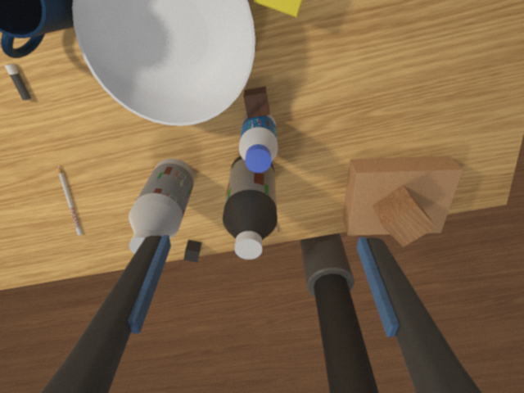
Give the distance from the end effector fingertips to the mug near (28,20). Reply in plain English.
My estimate: 38.9 cm.

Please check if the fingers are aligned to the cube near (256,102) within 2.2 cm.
No.

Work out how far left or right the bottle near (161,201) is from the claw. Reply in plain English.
About 12.5 cm left, I think.

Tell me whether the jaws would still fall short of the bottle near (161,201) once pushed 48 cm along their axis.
No.

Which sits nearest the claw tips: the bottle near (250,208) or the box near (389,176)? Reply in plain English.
It's the bottle that's closer.

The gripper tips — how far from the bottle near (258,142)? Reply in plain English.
Close to 26.2 cm.

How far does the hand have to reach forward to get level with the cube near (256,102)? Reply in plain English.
31.0 cm forward.

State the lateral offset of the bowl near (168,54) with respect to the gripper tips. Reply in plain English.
Just about 12.0 cm left.

